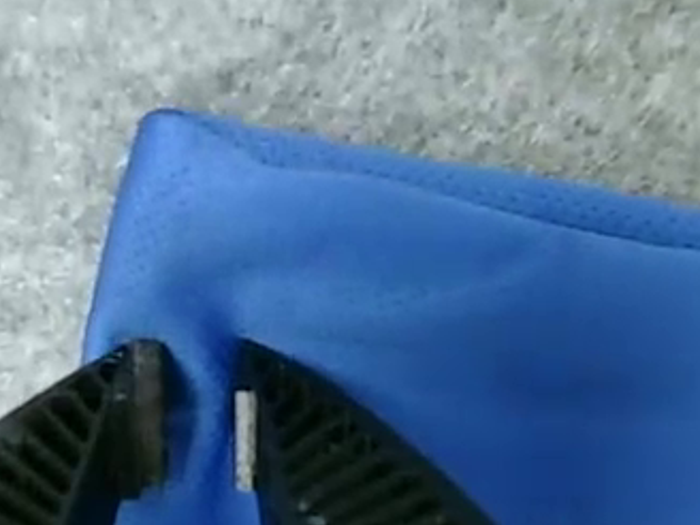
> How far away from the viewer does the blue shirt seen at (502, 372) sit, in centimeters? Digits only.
12.5
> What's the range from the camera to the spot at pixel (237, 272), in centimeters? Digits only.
11.7
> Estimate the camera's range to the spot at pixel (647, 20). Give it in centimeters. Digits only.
12.4
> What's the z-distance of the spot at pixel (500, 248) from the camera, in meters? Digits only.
0.120
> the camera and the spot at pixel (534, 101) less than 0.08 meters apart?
No
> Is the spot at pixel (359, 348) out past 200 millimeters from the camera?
No
